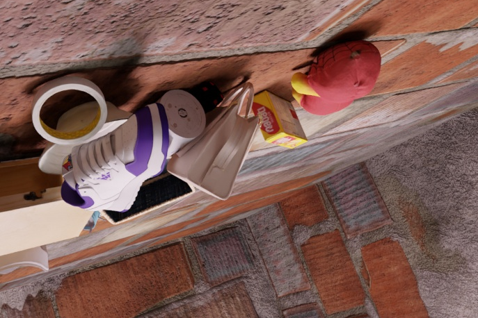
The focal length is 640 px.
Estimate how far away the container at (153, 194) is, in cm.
123.4
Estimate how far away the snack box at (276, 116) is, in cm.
126.5
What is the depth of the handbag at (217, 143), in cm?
106.4
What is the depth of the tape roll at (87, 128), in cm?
80.6
